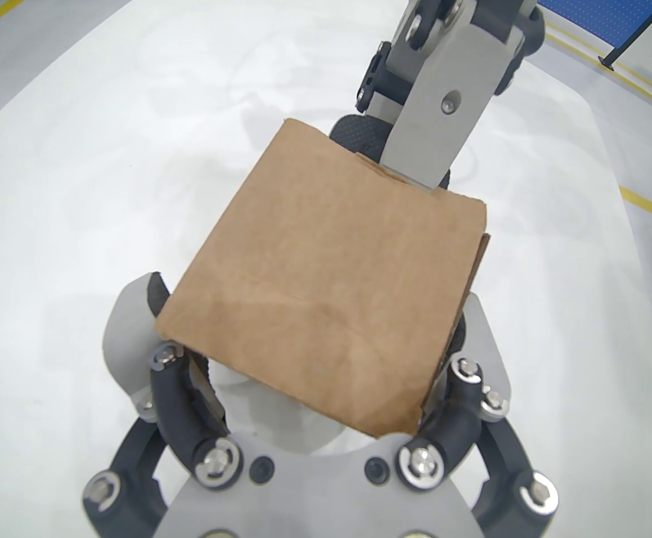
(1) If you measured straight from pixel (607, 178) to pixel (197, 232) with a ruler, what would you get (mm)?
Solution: 479 mm
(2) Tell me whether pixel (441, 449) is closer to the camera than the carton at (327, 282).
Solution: Yes
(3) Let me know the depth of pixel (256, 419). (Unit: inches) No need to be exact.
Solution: 5 in
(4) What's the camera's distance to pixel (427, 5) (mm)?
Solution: 79 mm
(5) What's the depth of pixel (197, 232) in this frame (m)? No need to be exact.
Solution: 0.17 m
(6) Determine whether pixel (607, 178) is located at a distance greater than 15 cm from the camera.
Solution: Yes
